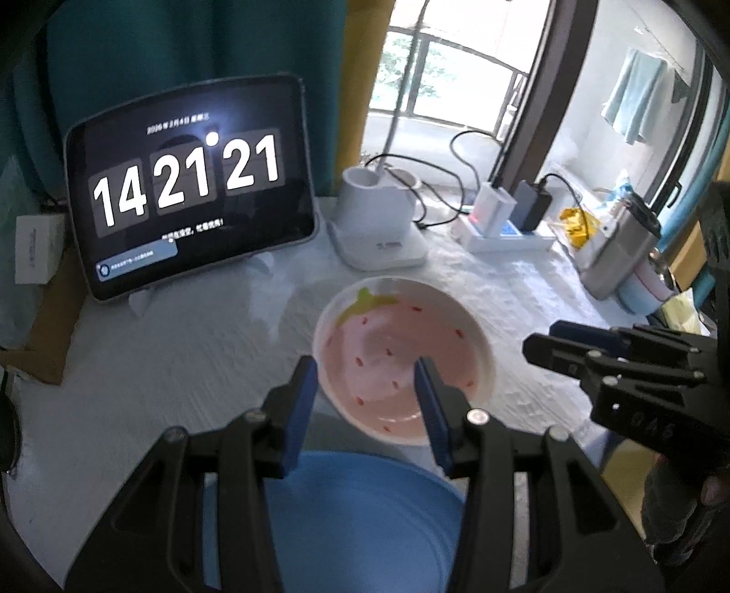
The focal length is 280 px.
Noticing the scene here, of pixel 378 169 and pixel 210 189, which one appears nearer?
pixel 210 189

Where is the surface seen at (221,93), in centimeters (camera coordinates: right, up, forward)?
(-13.0, 18.1, 18.3)

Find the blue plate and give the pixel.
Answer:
(346, 515)

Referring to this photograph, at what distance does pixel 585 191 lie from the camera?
5.282ft

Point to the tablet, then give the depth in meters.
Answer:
(191, 182), 0.202 meters

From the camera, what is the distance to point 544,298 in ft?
1.01

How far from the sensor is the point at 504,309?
0.28 m

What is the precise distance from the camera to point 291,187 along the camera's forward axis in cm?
25.6

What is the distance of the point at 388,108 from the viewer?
158.9 centimetres

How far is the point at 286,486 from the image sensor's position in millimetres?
130

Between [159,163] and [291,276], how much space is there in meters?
0.17

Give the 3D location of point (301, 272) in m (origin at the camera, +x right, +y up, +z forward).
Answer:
(-0.061, 0.019, 0.269)

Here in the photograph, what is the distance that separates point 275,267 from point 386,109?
1805 millimetres

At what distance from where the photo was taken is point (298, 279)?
26.2 cm

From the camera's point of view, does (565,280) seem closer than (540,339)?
No

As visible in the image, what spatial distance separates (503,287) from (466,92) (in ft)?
6.47

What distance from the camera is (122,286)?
0.19 meters

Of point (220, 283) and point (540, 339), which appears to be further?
point (220, 283)

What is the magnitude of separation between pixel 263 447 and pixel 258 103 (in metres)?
0.27

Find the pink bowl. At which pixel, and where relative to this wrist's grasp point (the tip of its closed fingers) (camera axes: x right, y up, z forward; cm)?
(402, 356), offset (3.2, -1.8, 9.1)
